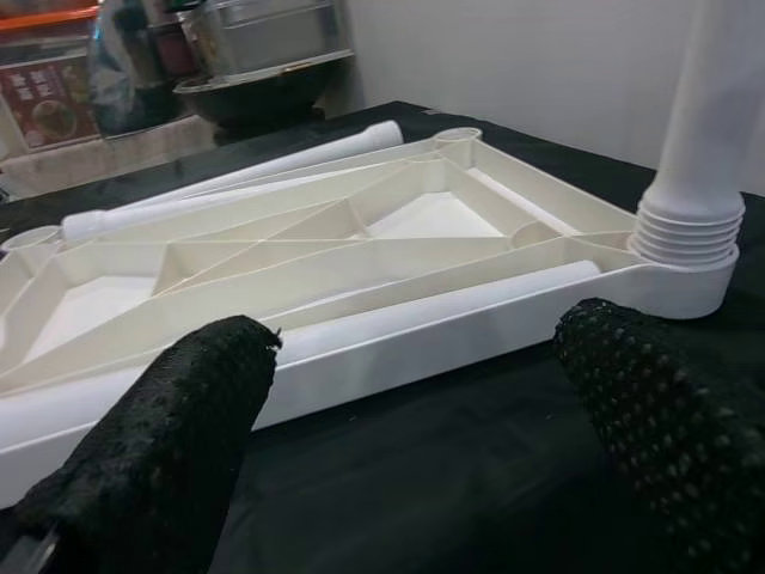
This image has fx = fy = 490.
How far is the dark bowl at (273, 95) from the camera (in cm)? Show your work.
Real size ~ 25.9 cm
Edge pixels: (189, 107), (324, 89)
Apparent size = sqrt((324 - 189)**2 + (107 - 89)**2) = 136 px
Distance from the camera = focal length * real size / apparent size = 490 * 25.9 / 136 = 93.3 cm
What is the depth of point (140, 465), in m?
0.056
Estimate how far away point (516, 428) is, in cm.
20.5
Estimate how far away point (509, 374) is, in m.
0.233
